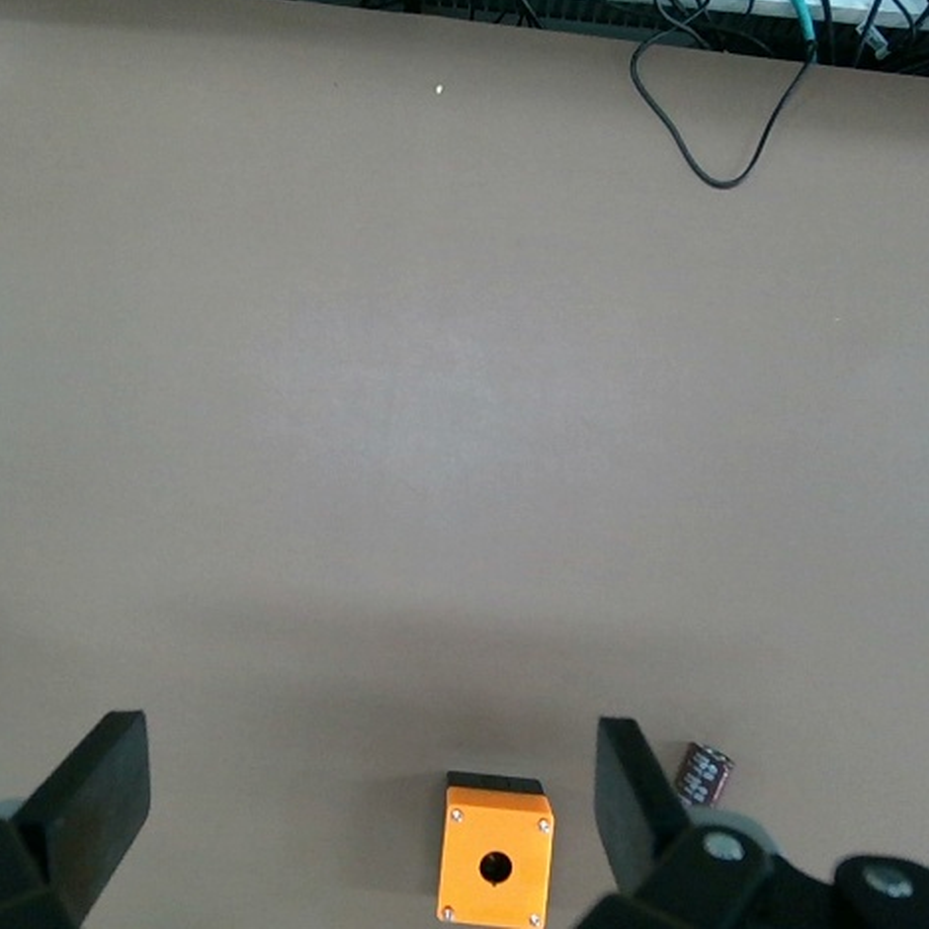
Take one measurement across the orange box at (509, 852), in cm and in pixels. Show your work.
Physical size ≈ 7.2 cm
Opposite edges: (444, 847), (550, 856)
Size in the image = √((550 − 444)² + (856 − 847)²) = 106 px
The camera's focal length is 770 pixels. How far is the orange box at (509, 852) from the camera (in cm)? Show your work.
Depth = focal length × physical size / size in the image = 770 × 7.2 / 106 = 52.3 cm
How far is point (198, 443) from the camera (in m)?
0.582
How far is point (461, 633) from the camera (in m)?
0.576
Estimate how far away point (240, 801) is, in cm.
57.3
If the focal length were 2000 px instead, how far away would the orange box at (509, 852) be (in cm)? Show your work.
Depth = focal length × physical size / size in the image = 2000 × 7.2 / 106 = 135.8 cm
